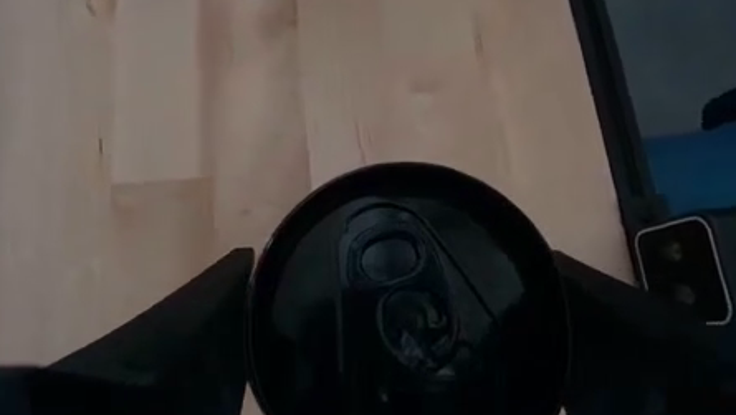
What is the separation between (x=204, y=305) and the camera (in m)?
0.078

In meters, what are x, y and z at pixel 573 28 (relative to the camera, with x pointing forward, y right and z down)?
(0.289, 0.111, -0.097)

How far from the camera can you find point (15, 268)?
0.759ft

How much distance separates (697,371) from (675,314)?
0.054 ft

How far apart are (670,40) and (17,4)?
1.374 meters

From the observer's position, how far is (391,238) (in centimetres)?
9.7

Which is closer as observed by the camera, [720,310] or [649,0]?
[720,310]

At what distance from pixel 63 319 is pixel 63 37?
5.45 inches

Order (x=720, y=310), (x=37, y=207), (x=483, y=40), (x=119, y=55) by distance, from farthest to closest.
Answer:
(x=483, y=40), (x=119, y=55), (x=37, y=207), (x=720, y=310)

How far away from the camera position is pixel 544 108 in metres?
0.276

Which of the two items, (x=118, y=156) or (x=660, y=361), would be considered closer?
(x=660, y=361)

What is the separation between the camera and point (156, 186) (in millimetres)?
246

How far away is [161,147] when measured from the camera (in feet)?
0.822

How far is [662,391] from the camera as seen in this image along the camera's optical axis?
0.069 metres

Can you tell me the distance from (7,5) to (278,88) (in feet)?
0.473

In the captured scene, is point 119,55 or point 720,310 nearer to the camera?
point 720,310

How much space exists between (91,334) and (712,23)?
1506 millimetres

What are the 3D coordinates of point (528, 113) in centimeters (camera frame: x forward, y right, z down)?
(27.5, 8.2, -4.8)

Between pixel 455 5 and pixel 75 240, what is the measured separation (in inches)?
8.76

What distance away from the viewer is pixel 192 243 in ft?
0.793

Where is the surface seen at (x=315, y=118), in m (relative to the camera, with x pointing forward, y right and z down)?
(0.262, -0.026, -0.044)

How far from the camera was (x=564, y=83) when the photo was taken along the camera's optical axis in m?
0.281

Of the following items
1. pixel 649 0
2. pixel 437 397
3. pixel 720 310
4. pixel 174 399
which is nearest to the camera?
pixel 174 399
